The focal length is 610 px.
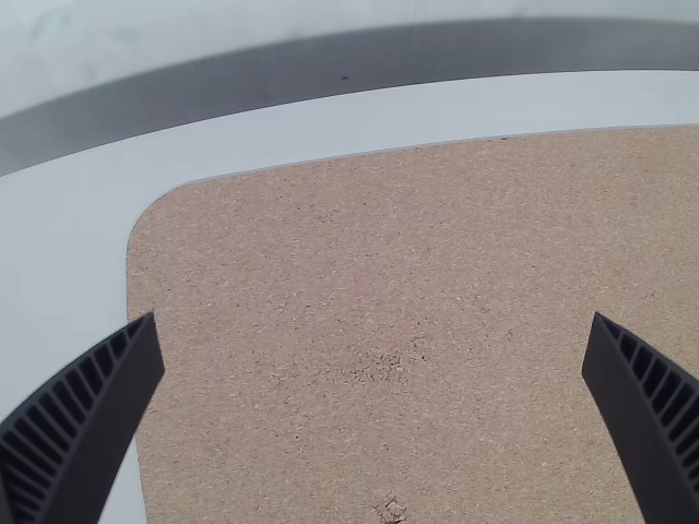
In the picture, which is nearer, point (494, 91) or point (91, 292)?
point (91, 292)

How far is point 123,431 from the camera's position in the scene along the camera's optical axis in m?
0.10

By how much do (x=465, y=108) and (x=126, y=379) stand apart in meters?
0.28

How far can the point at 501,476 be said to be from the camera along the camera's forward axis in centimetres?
26.2

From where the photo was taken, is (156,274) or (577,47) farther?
(577,47)

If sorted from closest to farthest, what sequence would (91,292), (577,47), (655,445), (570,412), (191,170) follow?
(655,445)
(570,412)
(91,292)
(191,170)
(577,47)

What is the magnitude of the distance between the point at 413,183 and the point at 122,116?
516 millimetres

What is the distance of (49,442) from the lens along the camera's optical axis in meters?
0.08

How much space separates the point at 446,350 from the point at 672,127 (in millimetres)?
219

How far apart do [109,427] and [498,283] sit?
0.23 metres

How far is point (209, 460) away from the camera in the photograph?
0.870 feet

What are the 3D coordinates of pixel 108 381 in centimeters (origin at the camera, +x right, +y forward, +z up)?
(-5.0, 10.2, -2.1)

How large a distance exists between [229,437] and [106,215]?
0.490ft

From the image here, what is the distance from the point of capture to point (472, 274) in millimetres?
300

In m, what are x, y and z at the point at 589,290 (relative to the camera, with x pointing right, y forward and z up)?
(0.111, 0.297, -0.010)

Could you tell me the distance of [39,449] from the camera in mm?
81

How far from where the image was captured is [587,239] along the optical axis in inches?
12.14

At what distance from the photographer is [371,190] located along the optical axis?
0.32 meters

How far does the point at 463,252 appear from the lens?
0.30 meters

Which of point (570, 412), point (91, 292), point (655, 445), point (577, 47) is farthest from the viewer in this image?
point (577, 47)

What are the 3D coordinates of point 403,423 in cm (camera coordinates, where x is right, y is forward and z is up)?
(1.2, 27.2, -7.0)

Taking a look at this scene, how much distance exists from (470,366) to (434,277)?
48mm
